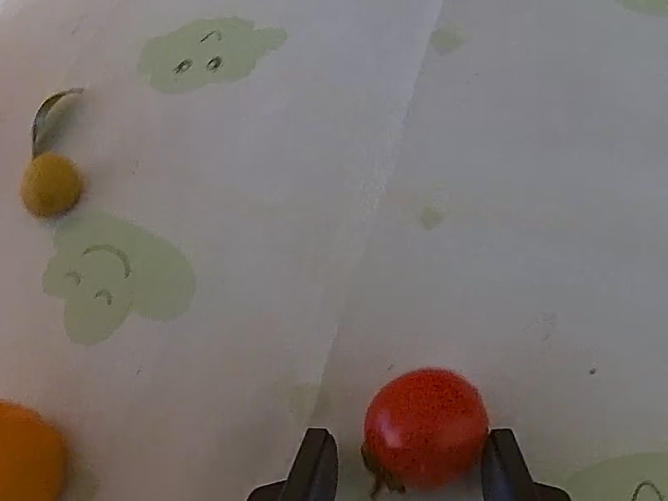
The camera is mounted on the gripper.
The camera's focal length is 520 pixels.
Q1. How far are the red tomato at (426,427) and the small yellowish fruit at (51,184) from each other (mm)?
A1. Close to 154 mm.

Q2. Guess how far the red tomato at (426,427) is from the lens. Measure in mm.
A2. Roughly 110 mm.

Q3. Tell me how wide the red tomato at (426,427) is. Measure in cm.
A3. Close to 3.0 cm.

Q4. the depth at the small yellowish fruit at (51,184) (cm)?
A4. The camera is 14.9 cm from the small yellowish fruit at (51,184).

